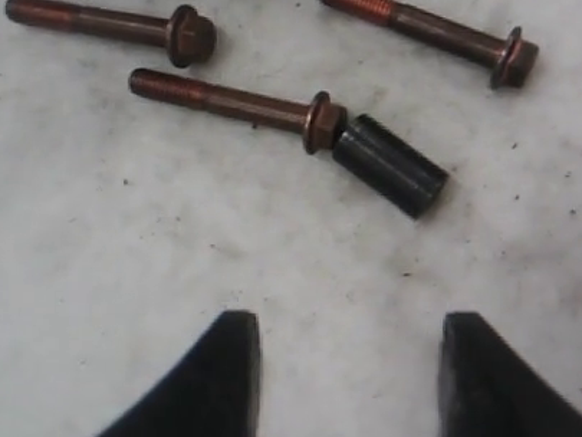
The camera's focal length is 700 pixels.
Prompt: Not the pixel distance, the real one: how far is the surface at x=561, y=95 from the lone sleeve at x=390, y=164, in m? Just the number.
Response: 0.061

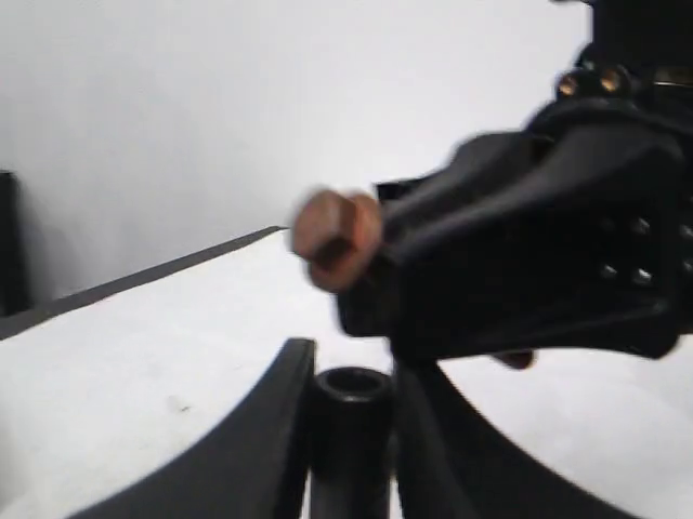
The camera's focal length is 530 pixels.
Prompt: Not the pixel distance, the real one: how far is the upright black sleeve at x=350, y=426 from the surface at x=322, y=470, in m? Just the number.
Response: 0.012

